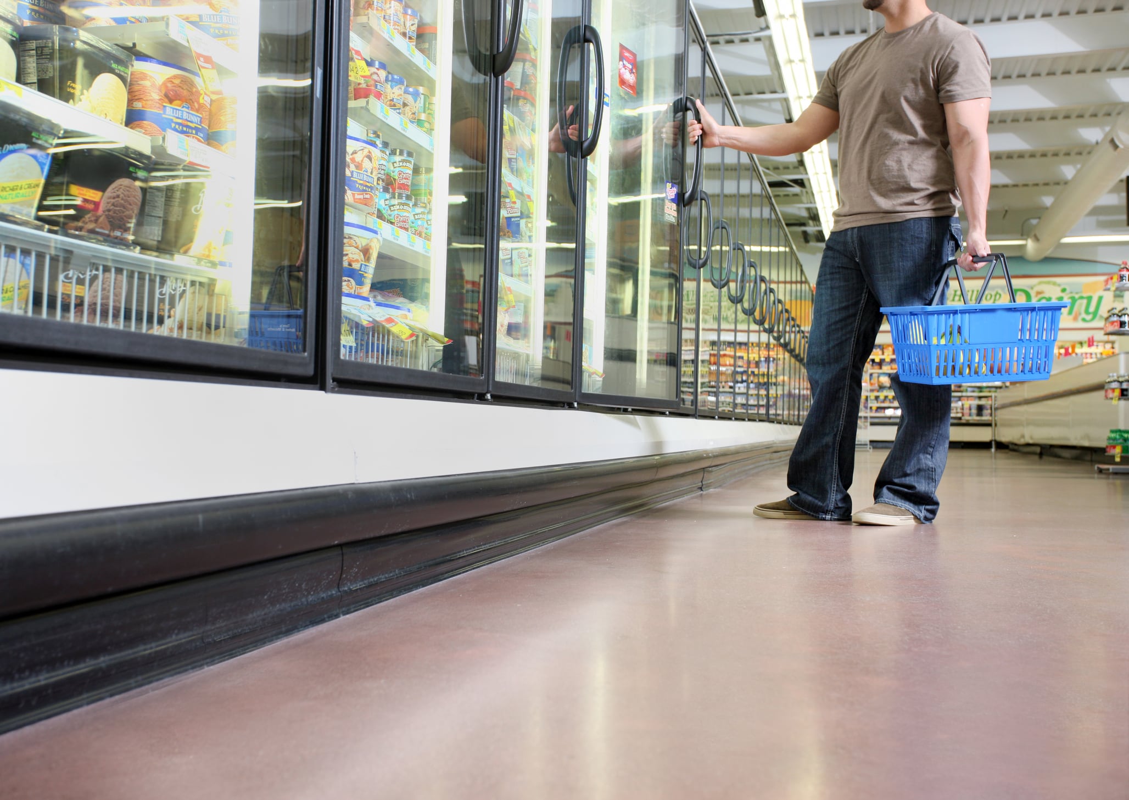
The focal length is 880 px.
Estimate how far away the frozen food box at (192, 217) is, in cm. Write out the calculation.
Edges: (213, 174), (213, 260)
Physical span ≈ 12.5 cm
Apparent span = 260 - 174 = 86 px
Depth = focal length · physical span / apparent span = 880 · 12.5 / 86 = 127.9 cm
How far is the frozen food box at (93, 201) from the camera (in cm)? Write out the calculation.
Edges: (46, 179), (141, 205)
Physical span ≈ 12.9 cm
Apparent span = √((141 - 46)² + (205 - 179)²) = 98 px
Depth = focal length · physical span / apparent span = 880 · 12.9 / 98 = 115.8 cm
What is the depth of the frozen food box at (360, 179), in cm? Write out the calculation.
Edges: (363, 138), (359, 209)
Physical span ≈ 14.8 cm
Apparent span = √((363 - 359)² + (209 - 138)²) = 71 px
Depth = focal length · physical span / apparent span = 880 · 14.8 / 71 = 183.4 cm
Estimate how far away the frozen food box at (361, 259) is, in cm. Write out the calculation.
Edges: (363, 225), (356, 294)
Physical span ≈ 14.1 cm
Apparent span = √((363 - 356)² + (294 - 225)²) = 69 px
Depth = focal length · physical span / apparent span = 880 · 14.1 / 69 = 179.8 cm
